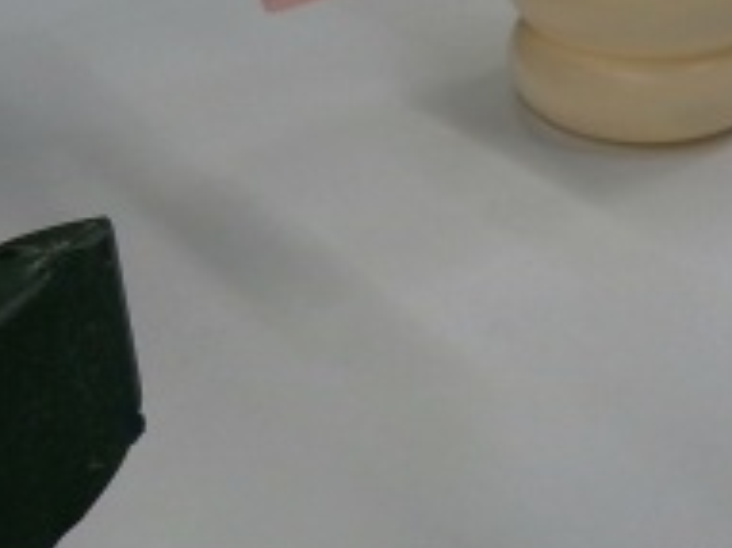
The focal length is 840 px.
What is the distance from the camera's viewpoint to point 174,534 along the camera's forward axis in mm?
188

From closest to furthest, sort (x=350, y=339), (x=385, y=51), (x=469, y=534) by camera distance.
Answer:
(x=469, y=534) < (x=350, y=339) < (x=385, y=51)

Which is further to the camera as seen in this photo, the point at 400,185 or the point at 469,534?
the point at 400,185

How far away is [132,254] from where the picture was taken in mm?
274

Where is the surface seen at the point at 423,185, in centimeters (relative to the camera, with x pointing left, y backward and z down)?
(-2.0, -28.3, -3.0)

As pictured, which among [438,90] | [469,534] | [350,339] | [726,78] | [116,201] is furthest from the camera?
[438,90]

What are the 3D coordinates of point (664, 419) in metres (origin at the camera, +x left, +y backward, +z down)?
(-0.070, -0.188, 0.034)

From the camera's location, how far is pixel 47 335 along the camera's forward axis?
0.079 m

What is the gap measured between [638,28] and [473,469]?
15.0 cm

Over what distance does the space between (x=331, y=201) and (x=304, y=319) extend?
0.058 metres

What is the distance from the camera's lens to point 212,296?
252 millimetres

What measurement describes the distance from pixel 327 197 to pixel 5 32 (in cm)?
25.1

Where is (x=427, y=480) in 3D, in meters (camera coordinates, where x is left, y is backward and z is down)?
(-0.014, -0.187, 0.046)

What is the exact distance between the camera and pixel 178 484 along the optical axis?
19.8 centimetres

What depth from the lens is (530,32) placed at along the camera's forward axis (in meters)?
0.291

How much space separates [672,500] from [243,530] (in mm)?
92

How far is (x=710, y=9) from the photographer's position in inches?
9.63

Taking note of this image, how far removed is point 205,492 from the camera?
0.640 feet

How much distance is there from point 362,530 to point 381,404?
0.118 feet

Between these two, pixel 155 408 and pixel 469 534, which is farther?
pixel 155 408

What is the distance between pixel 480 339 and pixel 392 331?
0.024m

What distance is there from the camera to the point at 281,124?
331 mm
